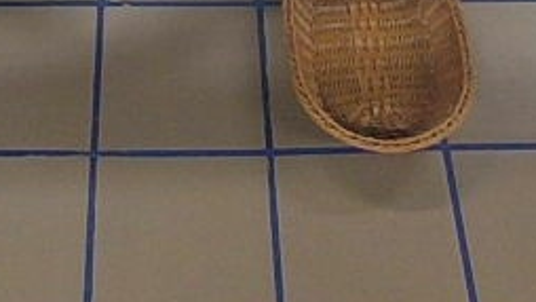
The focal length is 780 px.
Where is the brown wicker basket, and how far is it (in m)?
(380, 41), 1.119 m
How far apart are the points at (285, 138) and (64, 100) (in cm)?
31.5
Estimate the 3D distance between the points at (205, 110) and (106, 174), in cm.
16.4
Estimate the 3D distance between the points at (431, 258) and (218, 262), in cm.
27.0
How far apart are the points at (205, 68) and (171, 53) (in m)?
0.06
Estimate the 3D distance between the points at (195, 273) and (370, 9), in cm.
46.0
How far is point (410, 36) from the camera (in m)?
1.12
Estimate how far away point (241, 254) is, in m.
0.99
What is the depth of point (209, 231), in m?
1.01
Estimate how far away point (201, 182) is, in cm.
103.9
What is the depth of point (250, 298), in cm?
96.5
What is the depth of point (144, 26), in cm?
116.0
